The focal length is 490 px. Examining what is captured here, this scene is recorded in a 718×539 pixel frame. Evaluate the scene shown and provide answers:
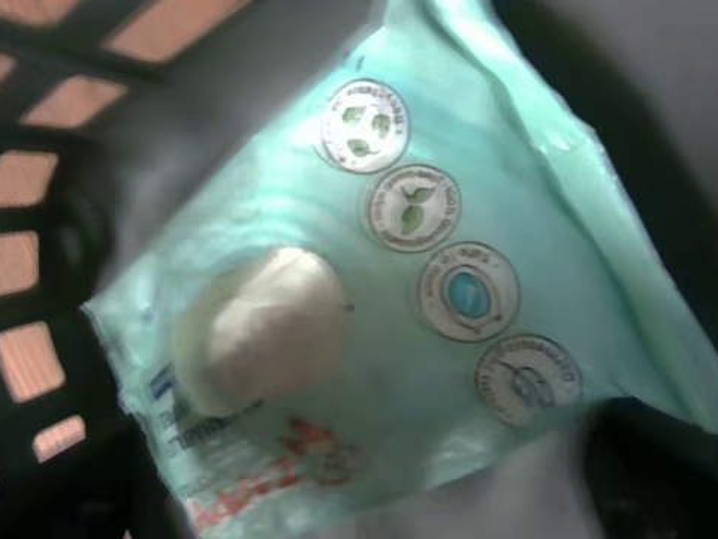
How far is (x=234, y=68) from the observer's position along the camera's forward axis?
0.346 feet

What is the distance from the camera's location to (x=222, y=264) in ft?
0.303

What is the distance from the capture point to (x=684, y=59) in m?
0.077

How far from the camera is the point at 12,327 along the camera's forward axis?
0.131 meters

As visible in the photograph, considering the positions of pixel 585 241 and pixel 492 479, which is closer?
pixel 585 241

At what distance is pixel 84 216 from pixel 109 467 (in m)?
0.082

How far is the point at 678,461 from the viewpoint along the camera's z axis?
0.233ft

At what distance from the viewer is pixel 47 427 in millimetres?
133

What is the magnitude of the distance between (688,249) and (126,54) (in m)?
0.111

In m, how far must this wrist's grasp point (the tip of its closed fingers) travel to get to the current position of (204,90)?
0.083

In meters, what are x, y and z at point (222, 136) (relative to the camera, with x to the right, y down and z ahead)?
(-0.033, -0.031, 0.115)

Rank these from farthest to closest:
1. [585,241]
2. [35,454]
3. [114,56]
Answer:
[35,454] → [114,56] → [585,241]

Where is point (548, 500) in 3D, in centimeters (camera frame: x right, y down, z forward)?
(4.0, 4.8, 10.1)

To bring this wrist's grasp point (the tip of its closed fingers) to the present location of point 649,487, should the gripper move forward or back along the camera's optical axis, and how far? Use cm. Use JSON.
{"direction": "back", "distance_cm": 2.2}

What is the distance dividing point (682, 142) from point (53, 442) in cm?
16.3

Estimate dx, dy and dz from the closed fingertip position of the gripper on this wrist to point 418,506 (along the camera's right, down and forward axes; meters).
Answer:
(0.015, 0.022, 0.019)

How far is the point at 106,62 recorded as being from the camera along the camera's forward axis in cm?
9.5

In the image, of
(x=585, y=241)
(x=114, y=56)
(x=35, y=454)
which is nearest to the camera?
(x=585, y=241)

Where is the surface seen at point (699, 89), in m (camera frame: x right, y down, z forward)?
(0.054, -0.029, 0.077)

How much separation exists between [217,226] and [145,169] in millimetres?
48

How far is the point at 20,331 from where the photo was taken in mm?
132

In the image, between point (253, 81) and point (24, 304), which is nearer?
point (253, 81)

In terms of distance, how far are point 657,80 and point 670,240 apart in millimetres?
27

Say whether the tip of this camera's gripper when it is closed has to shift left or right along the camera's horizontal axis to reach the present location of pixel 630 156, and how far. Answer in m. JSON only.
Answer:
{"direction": "right", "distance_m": 0.048}

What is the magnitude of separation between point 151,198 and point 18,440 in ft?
0.239

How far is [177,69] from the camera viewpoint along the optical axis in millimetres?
105

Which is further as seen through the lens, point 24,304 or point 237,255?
point 24,304
